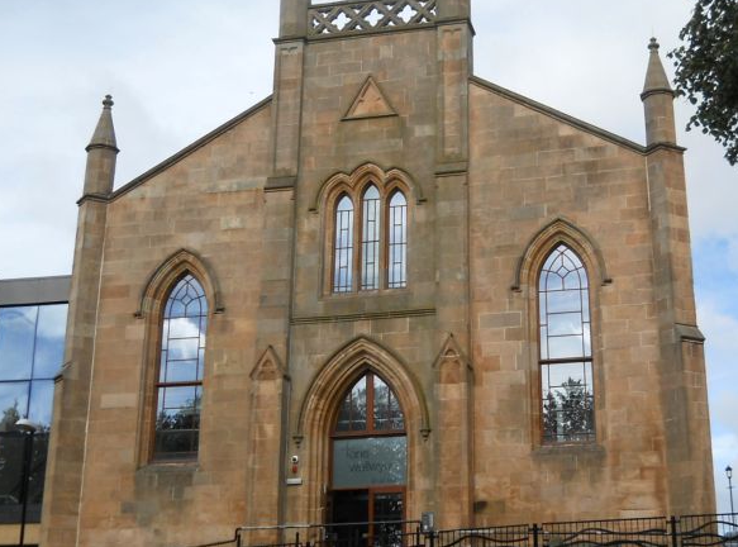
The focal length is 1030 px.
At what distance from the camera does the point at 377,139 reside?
25022mm

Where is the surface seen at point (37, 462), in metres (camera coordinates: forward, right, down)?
(33.27, -10.52, 6.00)

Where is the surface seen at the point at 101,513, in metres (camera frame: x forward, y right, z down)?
(23.96, -6.10, 5.48)

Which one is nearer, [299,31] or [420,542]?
[420,542]

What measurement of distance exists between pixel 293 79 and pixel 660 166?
9.44 metres

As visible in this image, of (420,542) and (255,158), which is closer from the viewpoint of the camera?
(420,542)

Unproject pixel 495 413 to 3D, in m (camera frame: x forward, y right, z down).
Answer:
(22.30, 2.74, 3.02)

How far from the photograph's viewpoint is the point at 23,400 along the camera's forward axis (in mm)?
33818

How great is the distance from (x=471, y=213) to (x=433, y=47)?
4.52 meters

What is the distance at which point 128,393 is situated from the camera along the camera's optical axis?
80.9 feet

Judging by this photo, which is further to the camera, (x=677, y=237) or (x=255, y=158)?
(x=255, y=158)

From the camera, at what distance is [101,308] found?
25.6m

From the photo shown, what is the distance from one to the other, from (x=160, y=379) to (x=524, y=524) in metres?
9.88

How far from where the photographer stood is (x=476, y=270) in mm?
23421

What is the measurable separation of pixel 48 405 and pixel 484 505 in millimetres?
17067

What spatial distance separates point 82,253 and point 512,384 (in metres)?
11.2

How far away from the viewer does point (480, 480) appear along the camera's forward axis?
22.0 m

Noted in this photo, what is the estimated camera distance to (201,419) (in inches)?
948

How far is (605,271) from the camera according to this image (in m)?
22.4

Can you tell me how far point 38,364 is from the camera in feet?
111

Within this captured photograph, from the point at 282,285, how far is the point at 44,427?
1282 cm
